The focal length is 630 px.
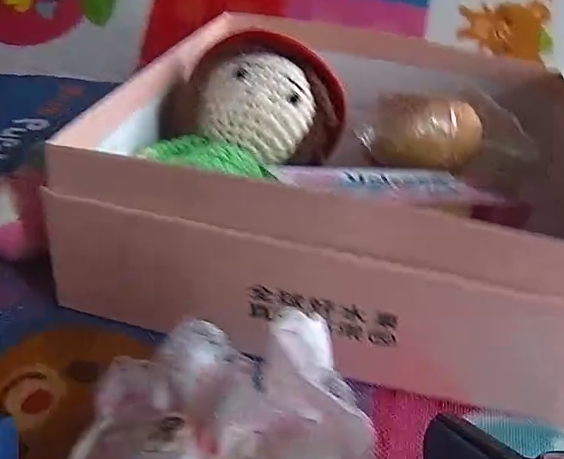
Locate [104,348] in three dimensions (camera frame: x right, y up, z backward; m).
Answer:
(-0.062, -0.042, -0.215)

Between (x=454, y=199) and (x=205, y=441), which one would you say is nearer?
(x=205, y=441)

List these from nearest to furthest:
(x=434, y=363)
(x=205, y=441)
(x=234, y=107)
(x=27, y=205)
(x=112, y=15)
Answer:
(x=205, y=441) → (x=434, y=363) → (x=27, y=205) → (x=234, y=107) → (x=112, y=15)

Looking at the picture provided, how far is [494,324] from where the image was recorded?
0.610 ft

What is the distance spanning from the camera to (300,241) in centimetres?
19.0

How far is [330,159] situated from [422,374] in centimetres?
14.8

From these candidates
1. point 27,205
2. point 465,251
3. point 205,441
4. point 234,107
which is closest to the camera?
point 205,441

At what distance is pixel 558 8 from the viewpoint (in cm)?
41.1

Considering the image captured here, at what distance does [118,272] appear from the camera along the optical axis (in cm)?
21.4

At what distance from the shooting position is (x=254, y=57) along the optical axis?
0.281m

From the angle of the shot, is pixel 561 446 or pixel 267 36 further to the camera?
pixel 267 36

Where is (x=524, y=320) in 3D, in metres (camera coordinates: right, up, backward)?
(0.074, -0.026, -0.183)

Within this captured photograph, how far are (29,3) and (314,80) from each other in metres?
0.300

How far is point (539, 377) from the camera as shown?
19.2cm

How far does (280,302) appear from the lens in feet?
0.662

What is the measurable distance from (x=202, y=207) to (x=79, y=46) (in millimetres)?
316

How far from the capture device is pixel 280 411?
5.08 inches

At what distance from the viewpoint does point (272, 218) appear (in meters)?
0.189

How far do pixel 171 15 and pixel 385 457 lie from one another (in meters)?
0.360

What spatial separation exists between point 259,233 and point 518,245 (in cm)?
7.7

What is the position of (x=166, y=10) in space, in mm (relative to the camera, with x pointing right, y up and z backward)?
(-81, 161, -446)

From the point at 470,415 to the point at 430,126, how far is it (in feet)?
0.435
